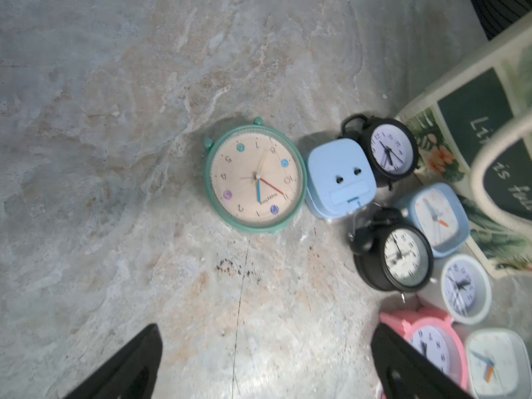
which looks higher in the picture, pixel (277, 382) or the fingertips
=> The fingertips.
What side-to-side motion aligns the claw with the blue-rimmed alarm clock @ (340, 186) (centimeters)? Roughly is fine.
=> 10 cm right.
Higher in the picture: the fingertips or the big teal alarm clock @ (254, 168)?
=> The big teal alarm clock @ (254, 168).
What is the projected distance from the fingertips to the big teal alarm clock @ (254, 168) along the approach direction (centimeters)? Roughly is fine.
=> 20 cm.
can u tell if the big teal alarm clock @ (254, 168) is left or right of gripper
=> Left.
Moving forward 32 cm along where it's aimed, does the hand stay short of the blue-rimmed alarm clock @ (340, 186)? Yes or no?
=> No.
